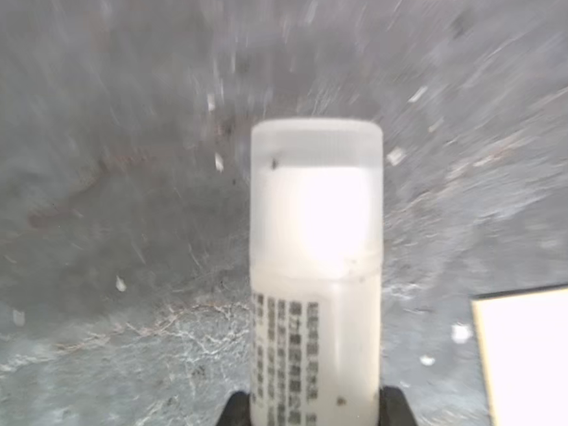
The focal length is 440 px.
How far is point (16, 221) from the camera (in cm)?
17.3
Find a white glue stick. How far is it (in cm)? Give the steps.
Location: (315, 220)
Opposite edges: (253, 349), (379, 350)
Size in the image = √((379 - 253)² + (350 - 349)²) = 126 px
True size ≈ 2.2 cm
Depth = focal length · true size / size in the image = 440 · 2.2 / 126 = 7.7 cm
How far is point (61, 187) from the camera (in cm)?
17.6
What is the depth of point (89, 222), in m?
0.17
